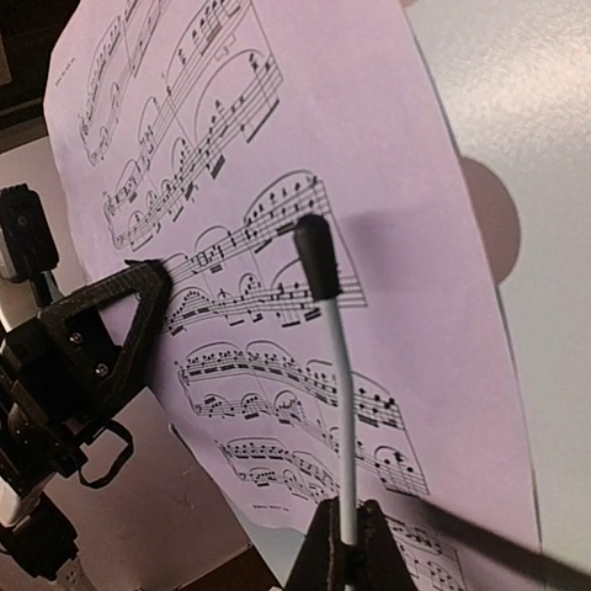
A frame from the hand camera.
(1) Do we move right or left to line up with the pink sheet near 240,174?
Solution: For alignment with the pink sheet near 240,174, the direction of travel is left.
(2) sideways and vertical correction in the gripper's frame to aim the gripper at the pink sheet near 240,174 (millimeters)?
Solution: The alignment correction needed for the pink sheet near 240,174 in the gripper's own frame is 29 millimeters left and 73 millimeters up.
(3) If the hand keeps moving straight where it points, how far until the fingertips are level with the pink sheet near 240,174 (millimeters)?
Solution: In the gripper's forward direction, the gap from the tips to the pink sheet near 240,174 measures 48 millimeters.
